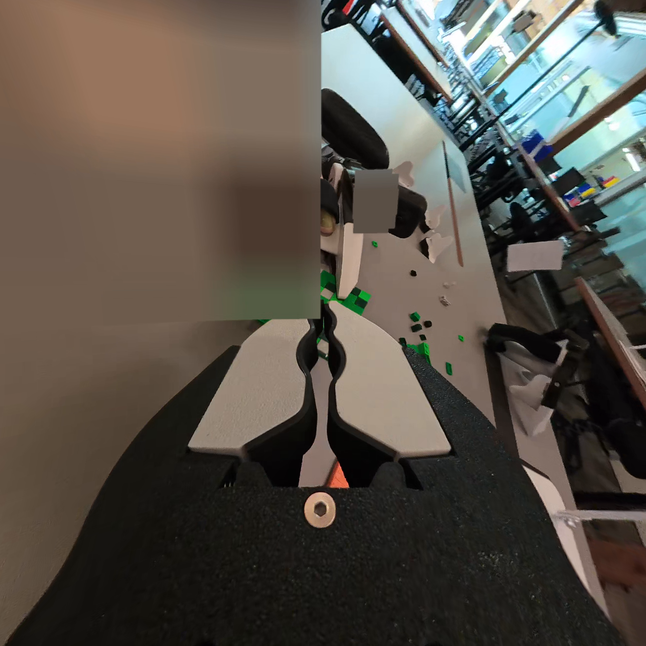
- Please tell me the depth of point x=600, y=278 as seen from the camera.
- 395 centimetres
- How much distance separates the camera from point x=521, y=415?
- 42 centimetres
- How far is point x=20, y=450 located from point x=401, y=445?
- 17 centimetres
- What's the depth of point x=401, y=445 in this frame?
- 6 centimetres
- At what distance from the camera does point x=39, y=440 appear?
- 13 centimetres
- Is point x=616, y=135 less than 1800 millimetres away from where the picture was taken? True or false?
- false
